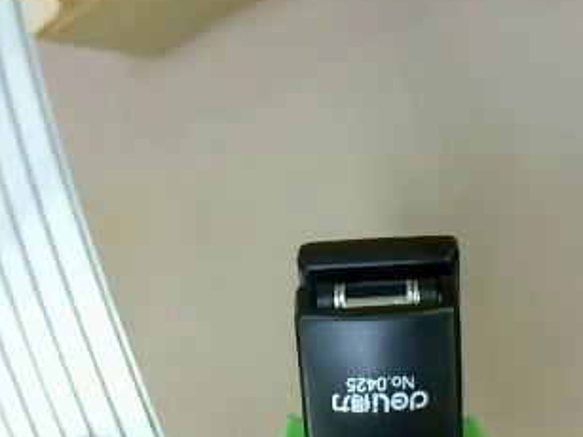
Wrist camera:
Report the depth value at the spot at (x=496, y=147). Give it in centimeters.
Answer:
27.0 centimeters.
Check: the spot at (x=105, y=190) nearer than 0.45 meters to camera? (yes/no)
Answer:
Yes.
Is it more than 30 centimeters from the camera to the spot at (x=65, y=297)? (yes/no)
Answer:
Yes.
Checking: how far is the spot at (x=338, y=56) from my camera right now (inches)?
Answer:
11.3 inches.
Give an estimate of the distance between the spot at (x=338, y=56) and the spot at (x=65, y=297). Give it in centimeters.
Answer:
32.9 centimeters.
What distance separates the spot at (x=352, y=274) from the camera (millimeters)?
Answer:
119 millimeters.
